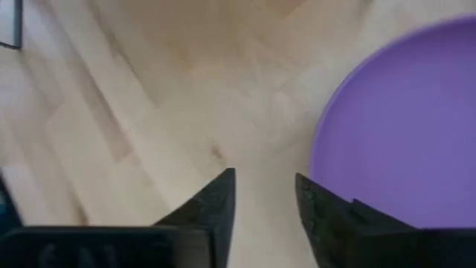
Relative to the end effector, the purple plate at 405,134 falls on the right.
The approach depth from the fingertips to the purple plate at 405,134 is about 6.1 cm.
